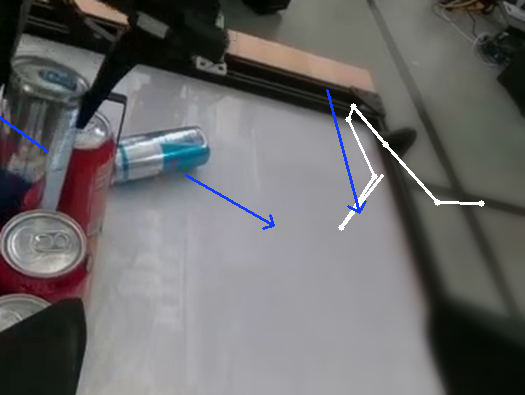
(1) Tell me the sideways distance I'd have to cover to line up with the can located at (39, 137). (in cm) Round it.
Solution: left by 12
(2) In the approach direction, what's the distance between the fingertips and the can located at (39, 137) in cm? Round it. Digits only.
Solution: 22
